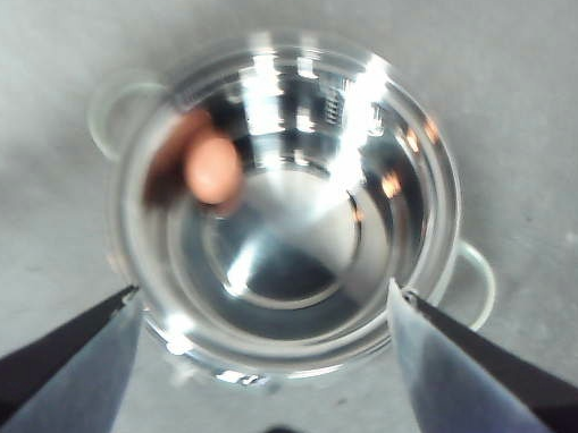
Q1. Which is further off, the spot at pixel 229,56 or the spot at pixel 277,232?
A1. the spot at pixel 277,232

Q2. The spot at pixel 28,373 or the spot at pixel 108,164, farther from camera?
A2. the spot at pixel 108,164

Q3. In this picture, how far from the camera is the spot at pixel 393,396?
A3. 42.7 cm

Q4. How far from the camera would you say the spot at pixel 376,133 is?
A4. 36.4 cm

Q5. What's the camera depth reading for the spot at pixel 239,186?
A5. 41.0 cm

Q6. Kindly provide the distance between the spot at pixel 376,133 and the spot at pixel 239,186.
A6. 11.8 cm

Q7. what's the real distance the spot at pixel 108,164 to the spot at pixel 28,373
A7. 43.1 cm

